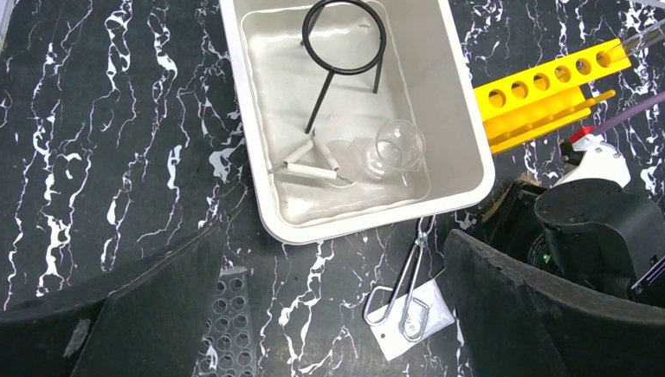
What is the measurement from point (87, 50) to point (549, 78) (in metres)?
0.54

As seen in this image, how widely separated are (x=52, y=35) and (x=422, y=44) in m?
0.43

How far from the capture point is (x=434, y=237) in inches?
18.63

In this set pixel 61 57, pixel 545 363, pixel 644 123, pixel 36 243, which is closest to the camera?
pixel 545 363

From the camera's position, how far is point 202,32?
0.47 m

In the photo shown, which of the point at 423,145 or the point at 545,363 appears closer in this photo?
the point at 545,363

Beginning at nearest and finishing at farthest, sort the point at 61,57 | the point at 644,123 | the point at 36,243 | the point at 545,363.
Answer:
the point at 545,363 < the point at 36,243 < the point at 61,57 < the point at 644,123

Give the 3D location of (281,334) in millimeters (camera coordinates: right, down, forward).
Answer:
(-58, 167, 426)

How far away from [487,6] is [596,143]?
0.30 m

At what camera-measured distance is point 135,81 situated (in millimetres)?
444

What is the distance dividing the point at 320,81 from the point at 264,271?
0.808 ft

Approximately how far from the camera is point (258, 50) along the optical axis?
47.1 cm

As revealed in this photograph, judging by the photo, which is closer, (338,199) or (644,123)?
(338,199)

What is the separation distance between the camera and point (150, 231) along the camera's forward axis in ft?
1.38

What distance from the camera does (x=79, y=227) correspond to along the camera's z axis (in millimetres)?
410

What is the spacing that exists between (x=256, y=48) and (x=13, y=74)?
27.4 centimetres

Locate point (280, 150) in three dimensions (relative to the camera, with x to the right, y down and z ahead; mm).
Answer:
(-63, -46, 454)

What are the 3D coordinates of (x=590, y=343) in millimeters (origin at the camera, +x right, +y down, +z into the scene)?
(45, 27, 63)

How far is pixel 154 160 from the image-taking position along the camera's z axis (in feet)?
1.42

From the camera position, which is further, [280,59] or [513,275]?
[280,59]

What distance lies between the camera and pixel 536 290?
83mm

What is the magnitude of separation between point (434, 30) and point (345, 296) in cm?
30.8

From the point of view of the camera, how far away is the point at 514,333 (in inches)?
3.56
